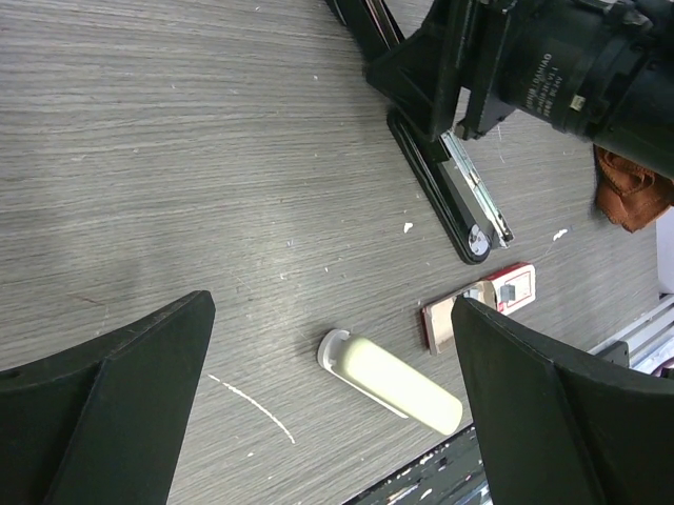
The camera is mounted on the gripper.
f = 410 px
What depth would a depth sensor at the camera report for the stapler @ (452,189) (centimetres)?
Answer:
Around 31.9cm.
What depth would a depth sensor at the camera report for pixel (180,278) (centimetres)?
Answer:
Around 23.2cm.
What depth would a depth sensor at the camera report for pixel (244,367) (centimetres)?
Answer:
Around 25.5cm.
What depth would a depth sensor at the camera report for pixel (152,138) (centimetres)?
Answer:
Around 22.2cm.
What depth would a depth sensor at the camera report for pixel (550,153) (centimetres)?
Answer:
Around 44.8cm.
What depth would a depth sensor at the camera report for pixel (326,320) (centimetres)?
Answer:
Around 28.8cm.
